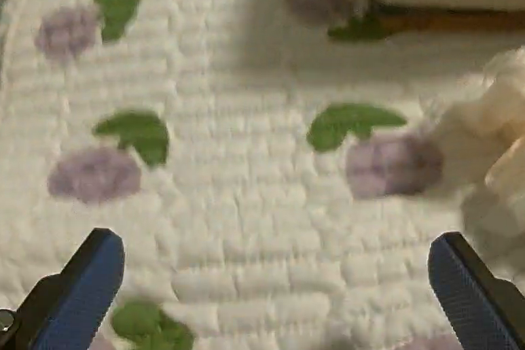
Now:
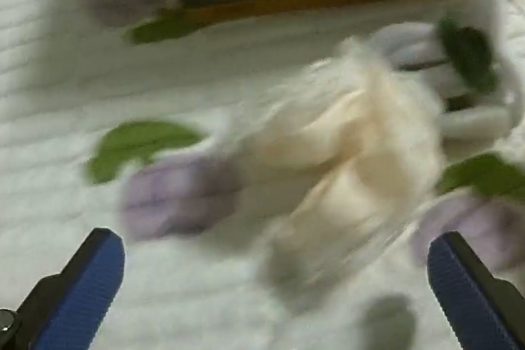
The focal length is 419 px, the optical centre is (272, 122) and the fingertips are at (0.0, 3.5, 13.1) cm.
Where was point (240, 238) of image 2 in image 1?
[449, 199]
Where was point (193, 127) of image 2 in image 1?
[396, 112]
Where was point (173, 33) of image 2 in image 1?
[368, 36]
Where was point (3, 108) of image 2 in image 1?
[204, 81]
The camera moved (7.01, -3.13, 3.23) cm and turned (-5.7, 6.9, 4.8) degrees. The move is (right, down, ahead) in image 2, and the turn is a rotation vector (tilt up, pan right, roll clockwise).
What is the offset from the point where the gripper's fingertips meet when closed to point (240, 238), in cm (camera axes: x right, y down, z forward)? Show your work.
Match in image 1: (449, 199)
Lens distortion: too large to triangulate
Depth by eye ≈ 14.7 cm
Right of the camera ≈ -1.2 cm
Down from the camera ≈ 4.2 cm
Offset = (right, down, depth) - fingertips = (-1.2, 4.2, 14.7) - (0.0, 3.5, 13.1) = (-1.2, 0.7, 1.6) cm
Between the fingers? maybe
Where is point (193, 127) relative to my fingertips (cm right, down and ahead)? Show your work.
Match in image 1: (396, 112)
Lens distortion: small
Corrected for the turn = (396, 112) rotated by (5.7, -6.9, -4.8) degrees = (341, 63)
Parallax in x = 341 - 193 = 148 px
Pixels from centre = 341 - 272 = 69 px
Depth = (focal length × move right - pixels from centre × move ahead) / parallax = (419 × 7.01 - 69 × 3.23) / 148 = (2937.19 - 222.87) / 148 = 2714.32 / 148 = 18.3 cm
Right of the camera = (x - centre x) × depth / focal length = (193 - 272) × 18.3 / 419 = -3.5 cm
Down from the camera = (y - centre y) × depth / focal length = (127 - 122) × 18.3 / 419 = 0.2 cm
Offset = (right, down, depth) - fingertips = (-3.5, 0.2, 18.3) - (0.0, 3.5, 13.1) = (-3.5, -3.3, 5.2) cm
Between the fingers? no
